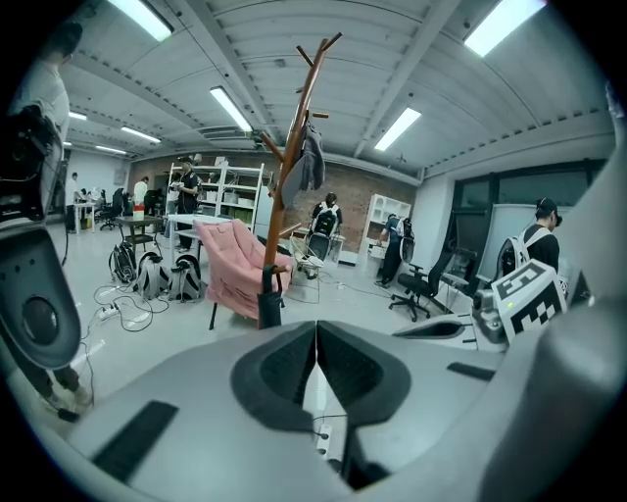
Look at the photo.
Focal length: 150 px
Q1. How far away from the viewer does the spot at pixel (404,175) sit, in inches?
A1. Maybe 116.1 in.

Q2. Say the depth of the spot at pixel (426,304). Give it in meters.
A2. The camera is 2.018 m from the spot at pixel (426,304).

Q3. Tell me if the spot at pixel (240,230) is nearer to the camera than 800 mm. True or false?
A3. false

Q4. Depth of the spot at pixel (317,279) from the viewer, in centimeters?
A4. Estimated at 243.0 cm.

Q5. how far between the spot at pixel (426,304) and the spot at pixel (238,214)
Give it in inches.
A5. My estimate is 163.5 in.

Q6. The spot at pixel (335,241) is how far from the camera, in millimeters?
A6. 3331 mm or so.

